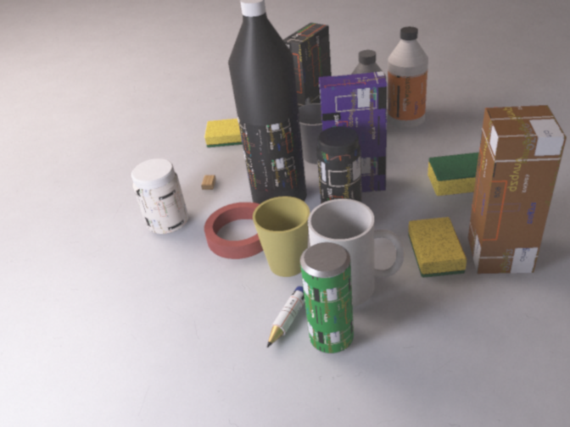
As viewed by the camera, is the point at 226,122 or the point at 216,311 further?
the point at 226,122

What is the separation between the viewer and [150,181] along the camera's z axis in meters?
0.799

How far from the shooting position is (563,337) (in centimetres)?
64.0

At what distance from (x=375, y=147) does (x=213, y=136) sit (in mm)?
327

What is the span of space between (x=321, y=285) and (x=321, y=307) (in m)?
0.036

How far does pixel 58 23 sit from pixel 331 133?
47.89 inches

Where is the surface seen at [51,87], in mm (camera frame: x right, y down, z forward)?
(-532, -287, 1317)

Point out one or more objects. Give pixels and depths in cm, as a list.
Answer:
- marker [287,315]: 68.8 cm
- mug [360,247]: 65.3 cm
- box [361,115]: 80.6 cm
- sponge [453,173]: 85.0 cm

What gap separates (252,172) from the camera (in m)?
0.843

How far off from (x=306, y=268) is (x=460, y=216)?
1.112ft

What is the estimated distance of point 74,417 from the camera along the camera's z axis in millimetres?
632

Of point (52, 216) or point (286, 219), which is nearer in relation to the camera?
point (286, 219)

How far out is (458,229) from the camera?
80.2cm

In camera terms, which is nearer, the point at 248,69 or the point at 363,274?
the point at 363,274

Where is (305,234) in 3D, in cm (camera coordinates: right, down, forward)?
(2.7, 2.7, 72.8)

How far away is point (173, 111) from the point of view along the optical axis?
1169mm

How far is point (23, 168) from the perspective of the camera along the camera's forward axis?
105.3cm

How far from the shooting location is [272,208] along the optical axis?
761 mm
